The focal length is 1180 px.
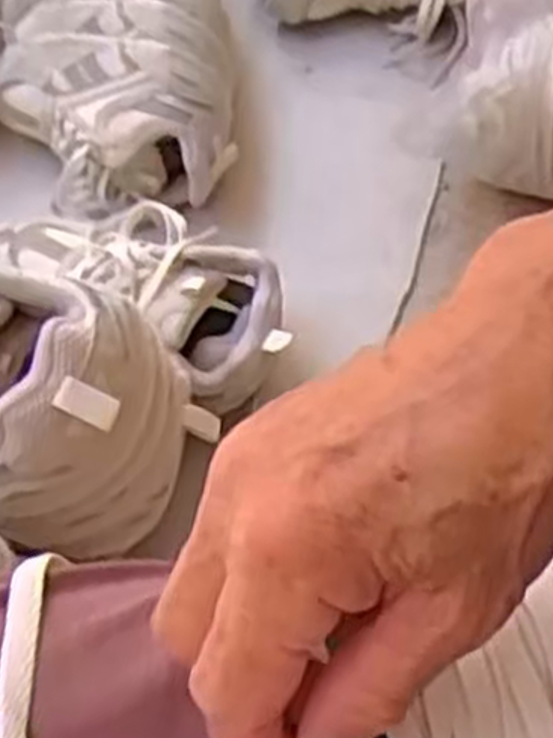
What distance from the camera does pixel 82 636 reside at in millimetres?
295

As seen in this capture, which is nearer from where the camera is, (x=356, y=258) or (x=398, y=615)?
(x=398, y=615)

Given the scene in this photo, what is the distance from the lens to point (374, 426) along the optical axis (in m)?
0.241

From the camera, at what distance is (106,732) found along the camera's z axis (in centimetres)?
27.7

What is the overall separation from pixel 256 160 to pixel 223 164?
6.8cm

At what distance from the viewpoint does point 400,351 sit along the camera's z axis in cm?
26.0

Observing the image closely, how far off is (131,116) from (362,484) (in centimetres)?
76.1

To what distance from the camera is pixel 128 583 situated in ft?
1.074

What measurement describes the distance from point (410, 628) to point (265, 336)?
57.5 cm

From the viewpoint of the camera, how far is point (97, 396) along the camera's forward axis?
55.1 centimetres

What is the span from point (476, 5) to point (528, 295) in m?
0.864

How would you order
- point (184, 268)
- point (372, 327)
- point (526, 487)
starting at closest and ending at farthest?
point (526, 487), point (184, 268), point (372, 327)

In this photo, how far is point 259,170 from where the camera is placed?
1034mm

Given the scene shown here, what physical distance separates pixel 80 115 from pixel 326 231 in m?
0.221

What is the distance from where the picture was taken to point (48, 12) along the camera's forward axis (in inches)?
41.74

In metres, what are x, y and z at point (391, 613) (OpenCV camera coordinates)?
(0.025, 0.053, 0.251)

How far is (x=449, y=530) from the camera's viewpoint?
9.23 inches

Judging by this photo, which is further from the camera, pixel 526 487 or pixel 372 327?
pixel 372 327

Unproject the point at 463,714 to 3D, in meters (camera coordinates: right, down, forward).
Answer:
(0.049, 0.090, 0.299)

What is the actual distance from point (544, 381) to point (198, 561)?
0.085 meters

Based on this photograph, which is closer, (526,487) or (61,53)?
(526,487)

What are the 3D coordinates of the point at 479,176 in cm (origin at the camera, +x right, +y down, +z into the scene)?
(16.7, -15.6, 98.9)

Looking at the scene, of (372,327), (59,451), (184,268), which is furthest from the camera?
(372,327)
